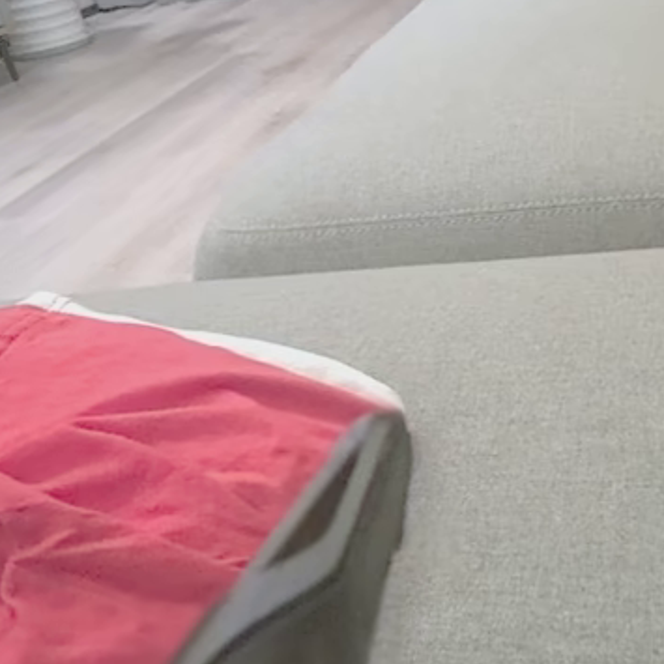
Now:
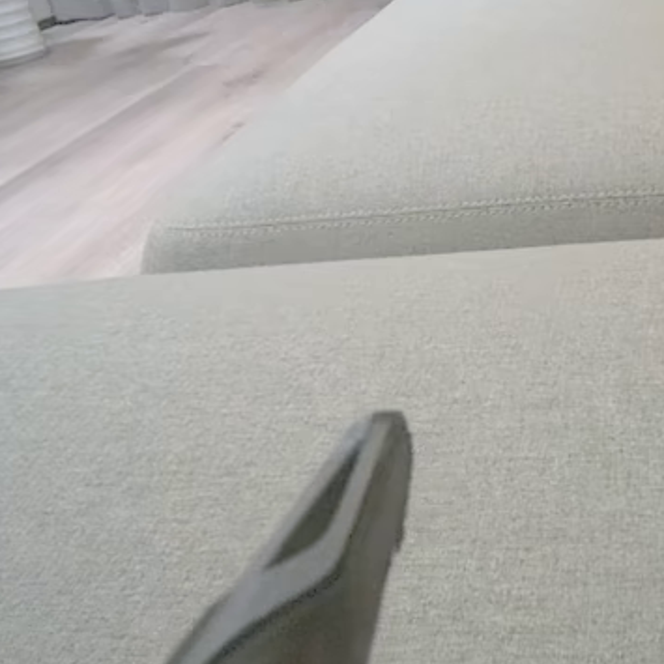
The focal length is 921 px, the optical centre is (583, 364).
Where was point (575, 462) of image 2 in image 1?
[632, 487]
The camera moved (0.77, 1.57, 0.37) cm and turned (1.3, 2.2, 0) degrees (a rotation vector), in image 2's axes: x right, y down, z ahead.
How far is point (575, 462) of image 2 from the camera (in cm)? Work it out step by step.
Same point in image 1: (632, 487)
Lens distortion: small
Without the rotation = (632, 487) rotated by (-1.3, -2.2, 0) degrees = (597, 508)
Shift in y = 508 - 462 = 46 px
Pixels from centre = 508 - 364 = 144 px
Depth = (focal length * move down - pixels from centre * move ahead) / shift = (921 * 1.57 - 144 * 0.37) / 46 = (1445.97 - 53.28) / 46 = 1392.69 / 46 = 30.3 cm
